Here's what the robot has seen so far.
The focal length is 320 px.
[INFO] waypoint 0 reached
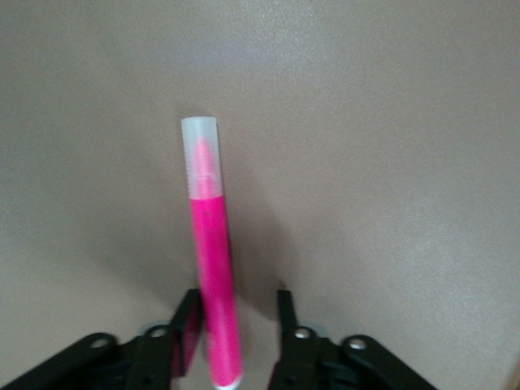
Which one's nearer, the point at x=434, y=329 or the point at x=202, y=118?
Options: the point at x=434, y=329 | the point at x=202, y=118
the point at x=202, y=118
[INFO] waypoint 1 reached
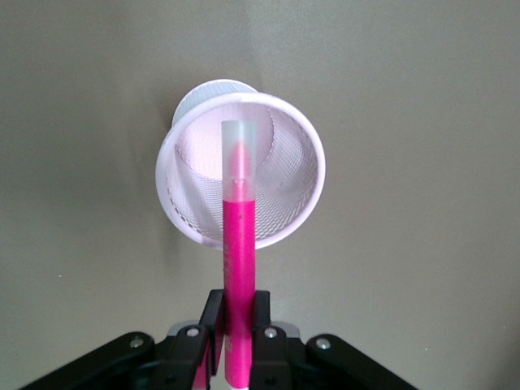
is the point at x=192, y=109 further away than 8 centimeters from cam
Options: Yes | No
Yes
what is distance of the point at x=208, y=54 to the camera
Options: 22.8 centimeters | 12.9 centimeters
22.8 centimeters
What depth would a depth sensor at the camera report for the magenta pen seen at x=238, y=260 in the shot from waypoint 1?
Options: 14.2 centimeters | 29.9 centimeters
14.2 centimeters
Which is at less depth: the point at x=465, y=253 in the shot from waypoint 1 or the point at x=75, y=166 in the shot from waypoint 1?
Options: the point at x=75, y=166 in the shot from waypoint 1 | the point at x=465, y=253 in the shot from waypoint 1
the point at x=75, y=166 in the shot from waypoint 1
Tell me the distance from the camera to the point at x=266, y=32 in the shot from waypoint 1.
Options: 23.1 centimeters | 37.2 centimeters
23.1 centimeters
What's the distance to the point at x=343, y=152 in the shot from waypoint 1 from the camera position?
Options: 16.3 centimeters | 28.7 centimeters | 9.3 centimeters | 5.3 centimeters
28.7 centimeters
